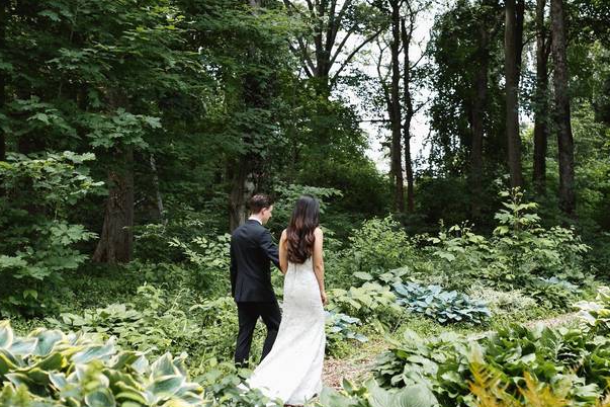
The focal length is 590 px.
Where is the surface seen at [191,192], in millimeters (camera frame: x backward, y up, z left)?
(-13239, 238, 2442)

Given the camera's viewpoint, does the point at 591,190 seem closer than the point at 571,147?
No

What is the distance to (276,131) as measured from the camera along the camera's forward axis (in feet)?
39.5

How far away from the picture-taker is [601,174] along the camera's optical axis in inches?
942

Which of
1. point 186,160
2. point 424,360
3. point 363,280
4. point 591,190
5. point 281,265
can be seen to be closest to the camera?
point 424,360

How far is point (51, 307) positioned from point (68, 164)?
6.12 feet

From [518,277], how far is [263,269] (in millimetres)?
5763

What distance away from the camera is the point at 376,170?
26.4 m

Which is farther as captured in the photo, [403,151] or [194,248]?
[403,151]

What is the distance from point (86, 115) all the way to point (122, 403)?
6977 mm

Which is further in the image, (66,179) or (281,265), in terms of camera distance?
(66,179)

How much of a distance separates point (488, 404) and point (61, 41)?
27.1 ft

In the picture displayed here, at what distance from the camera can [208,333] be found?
7204 millimetres

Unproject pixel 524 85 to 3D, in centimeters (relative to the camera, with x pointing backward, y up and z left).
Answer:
(-2088, 434, -807)

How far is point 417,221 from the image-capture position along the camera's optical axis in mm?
19084

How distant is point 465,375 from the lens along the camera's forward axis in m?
3.75

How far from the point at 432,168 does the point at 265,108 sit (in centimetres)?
1450

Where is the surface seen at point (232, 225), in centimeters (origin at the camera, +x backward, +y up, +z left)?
(-1327, -48, 158)

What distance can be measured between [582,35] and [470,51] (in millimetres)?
4231

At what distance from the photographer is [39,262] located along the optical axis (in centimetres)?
791

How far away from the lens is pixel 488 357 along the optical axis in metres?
3.91

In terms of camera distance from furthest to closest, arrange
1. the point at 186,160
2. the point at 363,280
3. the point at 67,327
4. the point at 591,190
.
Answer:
the point at 591,190 → the point at 186,160 → the point at 363,280 → the point at 67,327

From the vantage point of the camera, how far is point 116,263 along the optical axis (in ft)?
38.3
